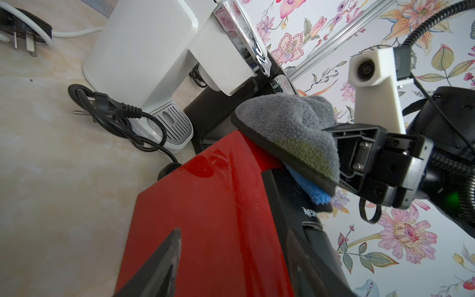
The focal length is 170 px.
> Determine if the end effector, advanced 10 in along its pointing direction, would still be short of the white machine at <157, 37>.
No
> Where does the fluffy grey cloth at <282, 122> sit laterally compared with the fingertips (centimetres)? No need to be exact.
right by 4
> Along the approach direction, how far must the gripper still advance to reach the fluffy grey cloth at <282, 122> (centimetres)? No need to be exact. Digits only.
7
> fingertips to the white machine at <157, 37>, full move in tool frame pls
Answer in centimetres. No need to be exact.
left by 10, up by 11, forward by 19
